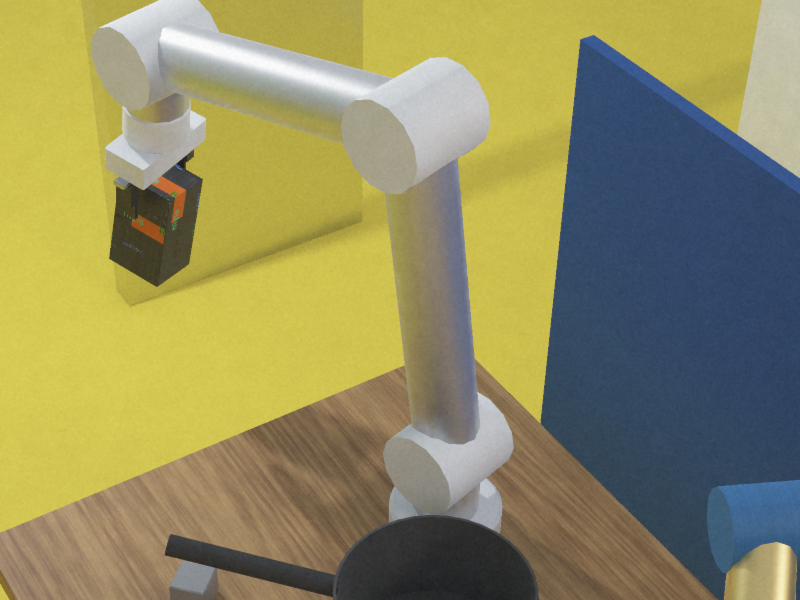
[request] Let me check the distance from the cube at pixel (x=194, y=582) to the box at pixel (x=158, y=227). (Unit: m) Roughly is fine.
[reply] 0.4m
[request] Estimate the distance between the camera and the box at pixel (x=158, y=227). (Unit: m) Roughly is fine.
[reply] 1.8m
[request] Is the surface at (x=763, y=19) at a shallower depth than the cube at pixel (x=194, y=582)? Return a boolean.
[reply] false
[request] Give me the difference in range between the surface at (x=249, y=12) and the surface at (x=455, y=596), the first being farther. (Unit: m) Roughly is fine.
[reply] 1.4m
